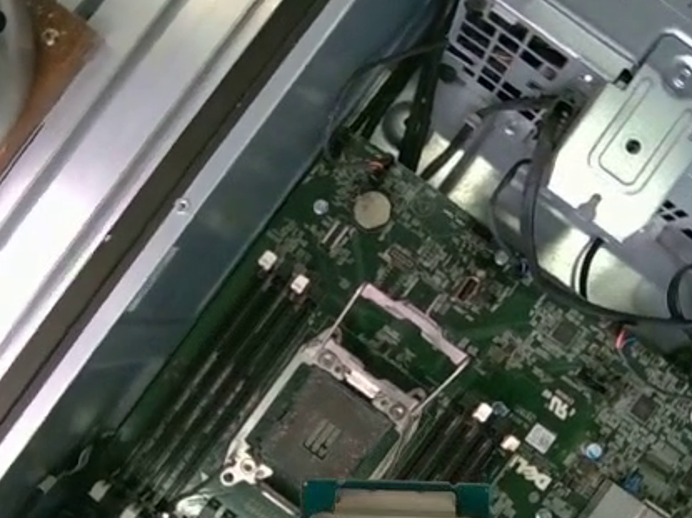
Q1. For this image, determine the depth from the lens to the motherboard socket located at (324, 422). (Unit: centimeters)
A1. 34.6 cm.

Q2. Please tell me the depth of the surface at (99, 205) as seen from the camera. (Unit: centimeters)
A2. 38.6 cm.

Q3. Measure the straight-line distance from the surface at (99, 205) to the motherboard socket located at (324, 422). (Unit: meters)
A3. 0.180 m.

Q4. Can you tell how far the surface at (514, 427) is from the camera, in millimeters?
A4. 346 mm.

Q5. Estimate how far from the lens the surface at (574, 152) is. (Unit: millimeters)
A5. 278 mm.

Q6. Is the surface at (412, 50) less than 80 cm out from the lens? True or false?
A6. True.

